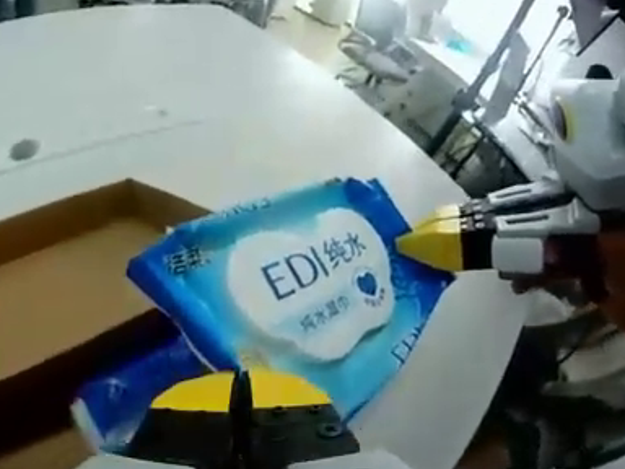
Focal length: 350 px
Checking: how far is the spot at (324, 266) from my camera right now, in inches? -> 6.9 in.
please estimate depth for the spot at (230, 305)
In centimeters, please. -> 13.1 cm.
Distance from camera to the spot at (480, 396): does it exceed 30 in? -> No.
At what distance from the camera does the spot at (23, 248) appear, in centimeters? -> 22.6 cm.
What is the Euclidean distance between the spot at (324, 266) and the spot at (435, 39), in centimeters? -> 392.3 cm.
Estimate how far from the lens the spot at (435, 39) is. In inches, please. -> 124.9 in.
